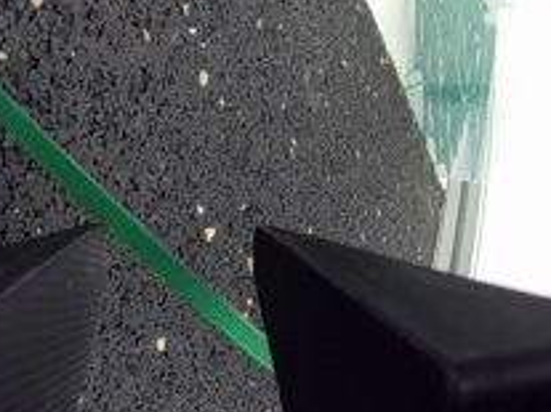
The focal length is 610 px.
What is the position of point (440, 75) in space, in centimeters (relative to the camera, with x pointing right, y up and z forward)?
(11.7, 8.7, 40.6)

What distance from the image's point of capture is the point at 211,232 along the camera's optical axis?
0.20 meters

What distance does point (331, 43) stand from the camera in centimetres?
27.5

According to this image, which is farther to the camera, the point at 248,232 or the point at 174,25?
the point at 248,232

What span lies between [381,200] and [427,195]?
125mm

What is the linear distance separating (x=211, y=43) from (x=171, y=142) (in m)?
0.04

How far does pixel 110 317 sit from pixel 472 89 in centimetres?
31.3

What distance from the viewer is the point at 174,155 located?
0.571ft

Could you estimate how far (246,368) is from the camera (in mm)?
228

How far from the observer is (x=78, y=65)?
0.14 m

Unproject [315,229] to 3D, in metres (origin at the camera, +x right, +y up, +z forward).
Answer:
(0.018, -0.011, 0.274)

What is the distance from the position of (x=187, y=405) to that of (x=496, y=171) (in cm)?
37.3

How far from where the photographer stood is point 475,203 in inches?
24.15

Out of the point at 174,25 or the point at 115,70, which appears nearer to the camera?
the point at 115,70

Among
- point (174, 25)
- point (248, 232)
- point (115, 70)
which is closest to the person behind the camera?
point (115, 70)

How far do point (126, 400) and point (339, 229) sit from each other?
0.16 m

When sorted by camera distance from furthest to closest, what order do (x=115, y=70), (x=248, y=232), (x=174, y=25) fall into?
1. (x=248, y=232)
2. (x=174, y=25)
3. (x=115, y=70)

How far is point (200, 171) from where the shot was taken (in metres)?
0.19

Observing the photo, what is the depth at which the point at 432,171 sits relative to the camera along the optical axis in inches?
19.31

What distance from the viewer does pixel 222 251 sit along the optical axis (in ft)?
0.67

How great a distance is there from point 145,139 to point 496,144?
1.184 feet

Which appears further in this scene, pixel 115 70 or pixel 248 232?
pixel 248 232

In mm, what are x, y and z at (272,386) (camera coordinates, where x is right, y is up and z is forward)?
(1, -78, 251)
